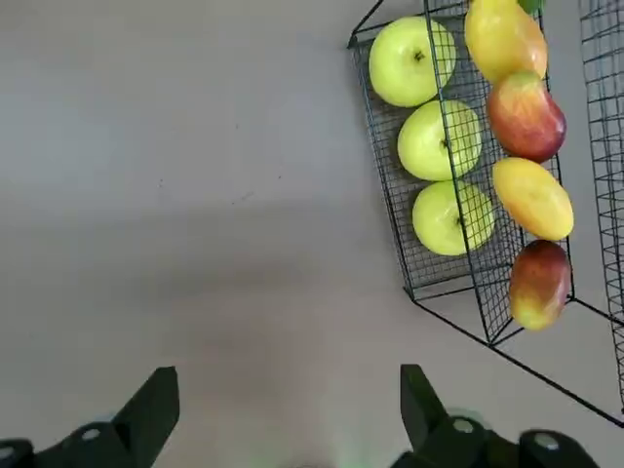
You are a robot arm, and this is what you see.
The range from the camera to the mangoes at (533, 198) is 38.6 centimetres.
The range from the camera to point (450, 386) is 66.0 centimetres.
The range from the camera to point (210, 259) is 62.2 centimetres.
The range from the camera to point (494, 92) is 37.7 centimetres.
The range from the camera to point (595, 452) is 68.3 centimetres.
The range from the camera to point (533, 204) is 38.8 centimetres.
